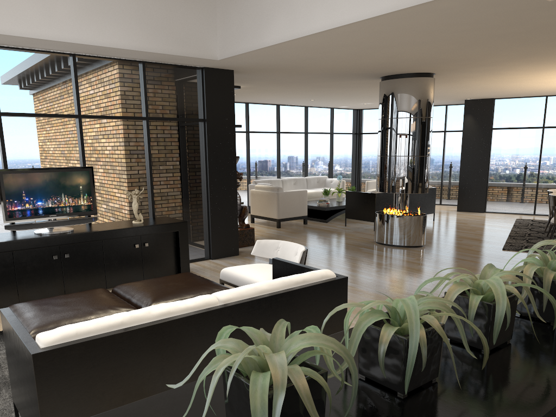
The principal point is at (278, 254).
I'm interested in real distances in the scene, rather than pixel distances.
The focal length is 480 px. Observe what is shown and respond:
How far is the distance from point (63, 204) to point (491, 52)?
537 centimetres

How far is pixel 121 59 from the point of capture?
5957 millimetres

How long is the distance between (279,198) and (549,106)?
21.7 feet

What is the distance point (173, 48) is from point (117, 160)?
157 centimetres

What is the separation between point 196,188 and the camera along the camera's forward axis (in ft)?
22.8

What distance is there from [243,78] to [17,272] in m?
4.62

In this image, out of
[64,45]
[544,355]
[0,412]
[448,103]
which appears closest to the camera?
[544,355]

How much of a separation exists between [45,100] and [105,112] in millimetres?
691

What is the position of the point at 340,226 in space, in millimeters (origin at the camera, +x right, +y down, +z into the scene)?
(1320, -601, 10178)

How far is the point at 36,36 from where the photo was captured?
482 cm

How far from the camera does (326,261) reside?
704 centimetres

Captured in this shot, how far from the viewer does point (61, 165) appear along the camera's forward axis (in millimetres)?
5776

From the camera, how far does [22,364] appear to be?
2.38 meters

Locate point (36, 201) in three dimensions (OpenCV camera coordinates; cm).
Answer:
(-264, -57, 522)

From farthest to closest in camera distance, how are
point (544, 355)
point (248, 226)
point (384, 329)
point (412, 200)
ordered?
1. point (412, 200)
2. point (248, 226)
3. point (544, 355)
4. point (384, 329)

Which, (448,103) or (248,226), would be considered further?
(448,103)

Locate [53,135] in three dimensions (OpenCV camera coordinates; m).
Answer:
(-2.65, -1.41, 5.67)

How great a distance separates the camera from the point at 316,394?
91 cm

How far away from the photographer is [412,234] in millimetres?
7862

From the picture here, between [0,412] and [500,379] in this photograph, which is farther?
[0,412]

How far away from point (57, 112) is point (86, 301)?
3.01 meters

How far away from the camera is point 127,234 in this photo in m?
5.61

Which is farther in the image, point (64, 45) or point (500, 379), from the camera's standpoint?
point (64, 45)
